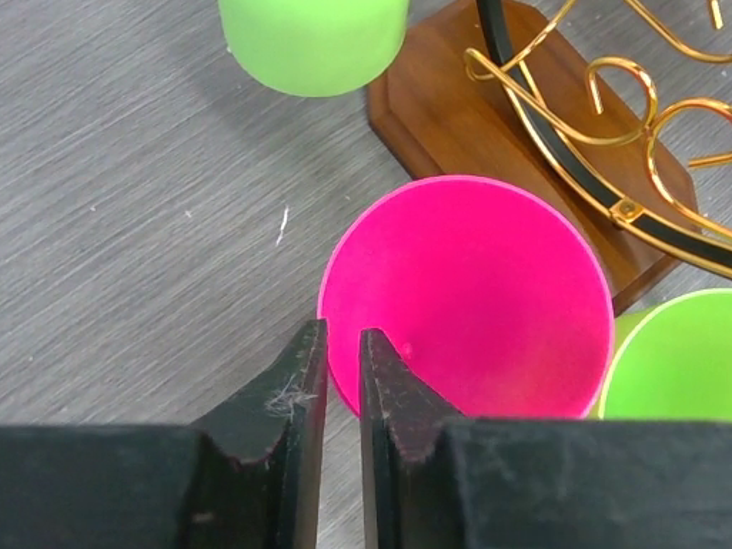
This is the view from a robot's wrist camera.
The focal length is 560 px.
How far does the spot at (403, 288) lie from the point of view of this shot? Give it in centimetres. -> 19.6 cm
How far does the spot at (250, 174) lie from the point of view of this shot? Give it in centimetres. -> 33.2 cm
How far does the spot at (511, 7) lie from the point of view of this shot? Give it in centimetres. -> 35.9 cm
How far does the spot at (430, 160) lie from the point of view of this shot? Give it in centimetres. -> 33.1 cm
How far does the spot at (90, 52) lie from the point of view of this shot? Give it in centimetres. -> 34.2 cm
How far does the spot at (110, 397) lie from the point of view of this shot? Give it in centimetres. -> 29.8 cm
